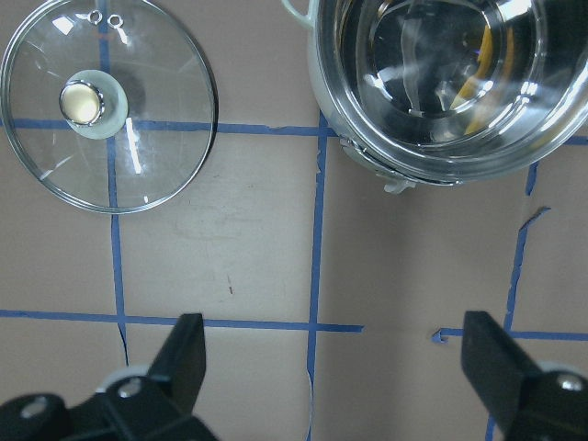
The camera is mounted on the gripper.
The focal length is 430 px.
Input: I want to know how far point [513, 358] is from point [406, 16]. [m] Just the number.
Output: 0.385
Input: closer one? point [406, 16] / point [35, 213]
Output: point [406, 16]
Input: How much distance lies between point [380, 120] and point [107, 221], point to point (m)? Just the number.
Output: 0.330
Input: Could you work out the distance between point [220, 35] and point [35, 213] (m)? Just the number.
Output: 0.298
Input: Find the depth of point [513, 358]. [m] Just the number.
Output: 0.112
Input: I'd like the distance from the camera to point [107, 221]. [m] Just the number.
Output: 0.503
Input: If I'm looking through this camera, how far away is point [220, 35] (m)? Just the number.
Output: 0.454
